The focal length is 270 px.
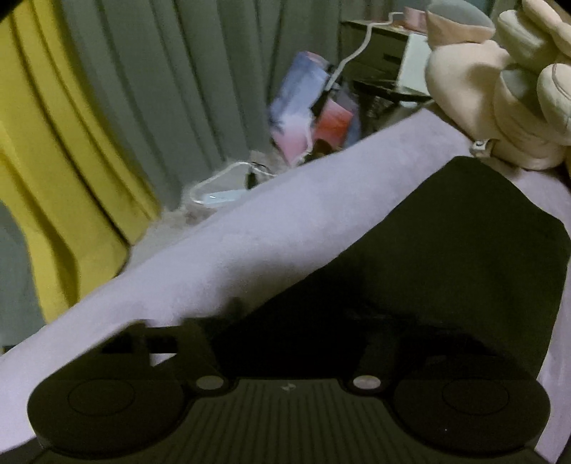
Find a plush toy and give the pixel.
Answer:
(500,82)

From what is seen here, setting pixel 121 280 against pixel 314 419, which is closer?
pixel 314 419

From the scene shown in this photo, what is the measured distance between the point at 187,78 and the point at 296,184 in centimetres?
73.5

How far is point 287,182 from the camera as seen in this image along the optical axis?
0.221 metres

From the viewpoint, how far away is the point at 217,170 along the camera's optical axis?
3.121ft

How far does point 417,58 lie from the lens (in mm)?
616

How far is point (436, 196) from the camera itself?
7.20 inches

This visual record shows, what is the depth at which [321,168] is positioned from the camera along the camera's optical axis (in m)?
0.226

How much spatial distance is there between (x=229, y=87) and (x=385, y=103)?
1.690 ft

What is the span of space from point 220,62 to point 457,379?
0.950 metres

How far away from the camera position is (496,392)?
4.4cm

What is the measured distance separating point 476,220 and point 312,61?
2.932 ft

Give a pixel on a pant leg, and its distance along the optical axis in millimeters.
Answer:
(446, 257), 149 millimeters

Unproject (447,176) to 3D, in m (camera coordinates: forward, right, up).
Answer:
(0.194, 0.129, 0.059)

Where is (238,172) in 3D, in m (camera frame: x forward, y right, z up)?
(0.964, -0.209, 0.278)

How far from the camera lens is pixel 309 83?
79.7 cm

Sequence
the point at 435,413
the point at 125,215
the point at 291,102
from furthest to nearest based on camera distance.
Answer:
the point at 291,102 → the point at 125,215 → the point at 435,413

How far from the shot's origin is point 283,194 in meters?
0.209

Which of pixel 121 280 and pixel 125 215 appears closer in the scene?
pixel 121 280
